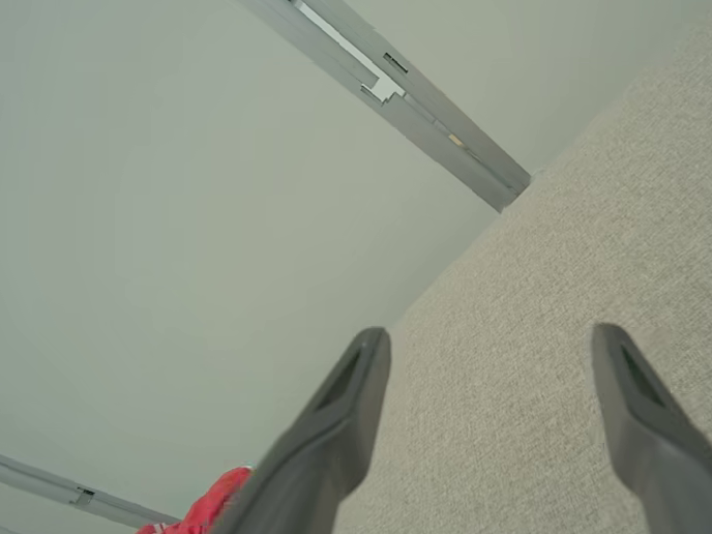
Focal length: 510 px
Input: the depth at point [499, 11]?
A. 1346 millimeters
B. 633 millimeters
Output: B
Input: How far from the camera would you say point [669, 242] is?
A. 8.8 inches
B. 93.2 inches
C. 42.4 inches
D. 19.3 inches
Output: A
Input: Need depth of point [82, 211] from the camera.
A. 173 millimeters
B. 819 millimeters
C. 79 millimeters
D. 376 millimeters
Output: B
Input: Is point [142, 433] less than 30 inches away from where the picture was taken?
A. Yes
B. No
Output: B
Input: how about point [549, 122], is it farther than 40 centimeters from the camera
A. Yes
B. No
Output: A
